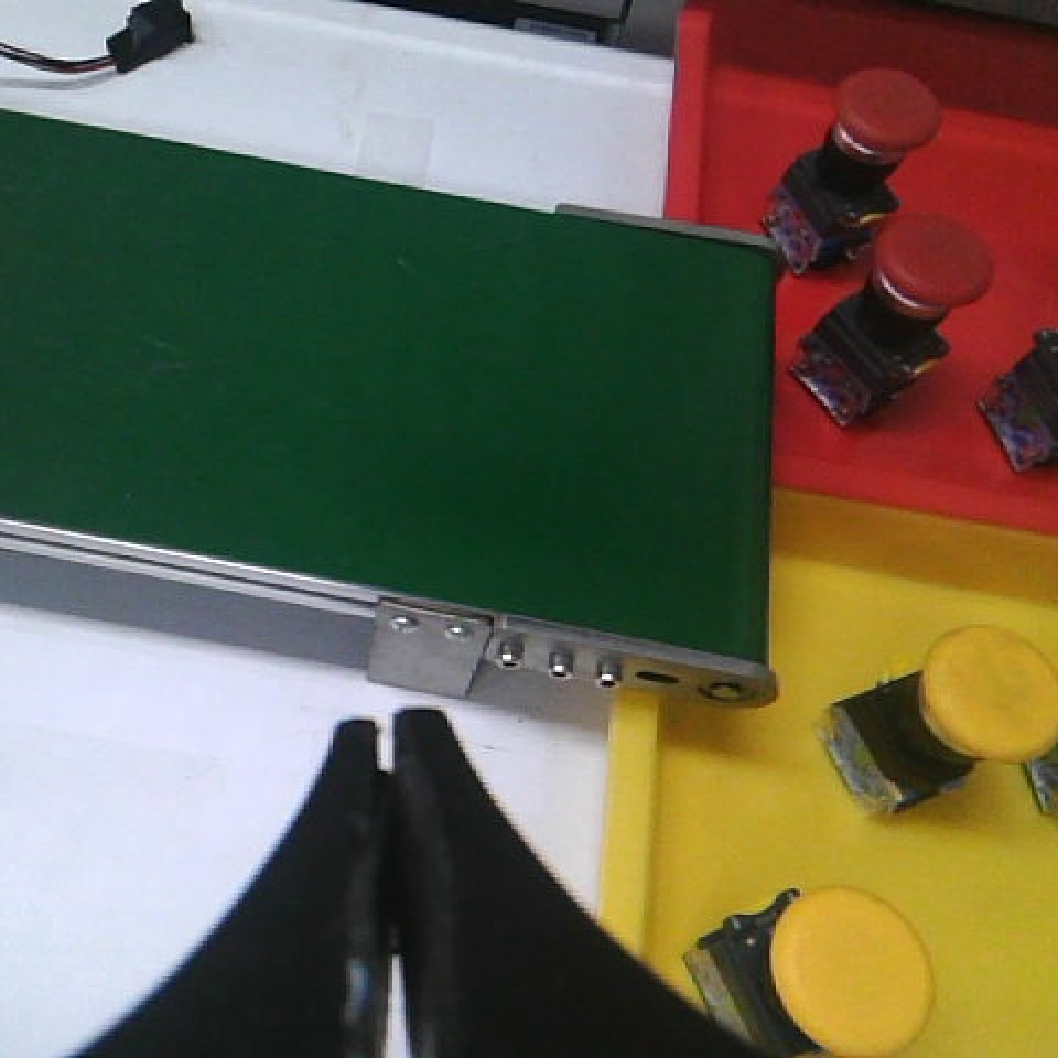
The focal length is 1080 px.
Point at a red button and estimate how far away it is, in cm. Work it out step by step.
Location: (889, 111)
Edge pixels: (838, 112), (940, 112)
Apparent size = 940 - 838 = 102 px
Real size ≈ 3.6 cm
Depth = focal length × real size / apparent size = 1080 × 3.6 / 102 = 38.1 cm
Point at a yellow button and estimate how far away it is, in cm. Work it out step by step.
Location: (992, 695)
Edge pixels: (994, 629), (994, 759)
Apparent size = 759 - 629 = 130 px
Real size ≈ 3.6 cm
Depth = focal length × real size / apparent size = 1080 × 3.6 / 130 = 29.9 cm
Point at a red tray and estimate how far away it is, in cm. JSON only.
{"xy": [1008, 166], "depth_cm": 48.4}
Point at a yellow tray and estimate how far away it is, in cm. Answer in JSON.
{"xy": [732, 810], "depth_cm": 34.7}
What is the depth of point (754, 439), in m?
0.334
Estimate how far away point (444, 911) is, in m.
0.078
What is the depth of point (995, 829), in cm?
34.8
